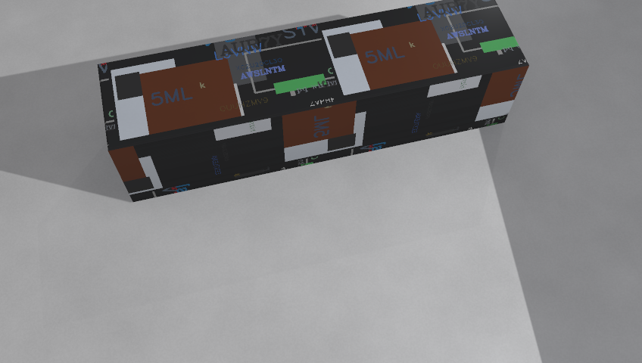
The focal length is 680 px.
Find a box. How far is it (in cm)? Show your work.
Location: (307, 94)
Edge pixels: (106, 134), (525, 57)
Span in the image = √((525 - 106)² + (134 - 57)²) = 426 px
Physical span ≈ 17.3 cm
Depth = focal length · physical span / span in the image = 680 · 17.3 / 426 = 27.6 cm
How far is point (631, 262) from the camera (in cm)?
28.5
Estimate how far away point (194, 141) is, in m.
0.27
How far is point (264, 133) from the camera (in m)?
0.28
